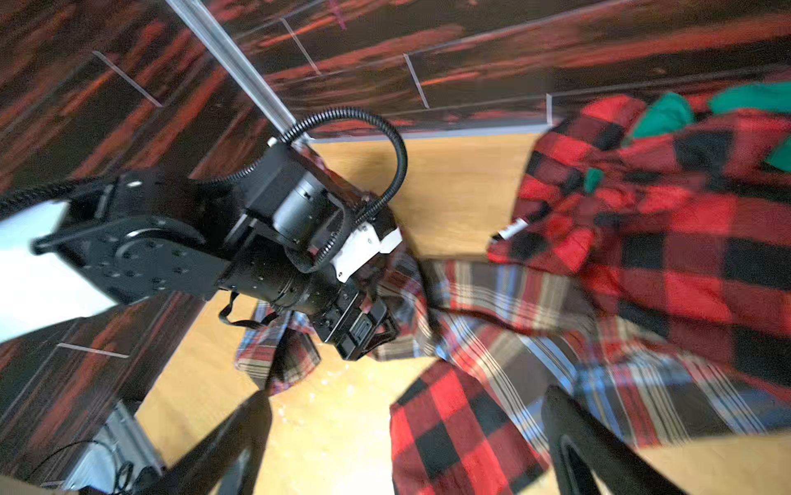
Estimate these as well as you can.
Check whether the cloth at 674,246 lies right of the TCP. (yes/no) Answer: yes
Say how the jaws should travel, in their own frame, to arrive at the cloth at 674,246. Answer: right 26.8 centimetres / down 3.5 centimetres / forward 17.3 centimetres
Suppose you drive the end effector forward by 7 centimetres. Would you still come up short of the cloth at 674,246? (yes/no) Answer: yes
